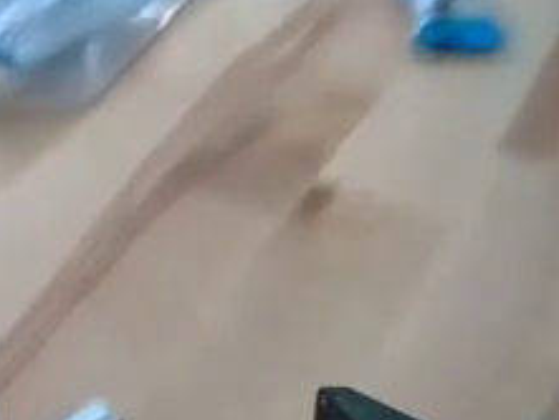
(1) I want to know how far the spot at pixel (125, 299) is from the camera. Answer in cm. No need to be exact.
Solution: 23
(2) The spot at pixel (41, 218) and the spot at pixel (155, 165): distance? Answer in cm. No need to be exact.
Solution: 4
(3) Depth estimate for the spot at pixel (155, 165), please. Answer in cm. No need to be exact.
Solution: 28
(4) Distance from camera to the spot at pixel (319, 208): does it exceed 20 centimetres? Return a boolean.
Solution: True
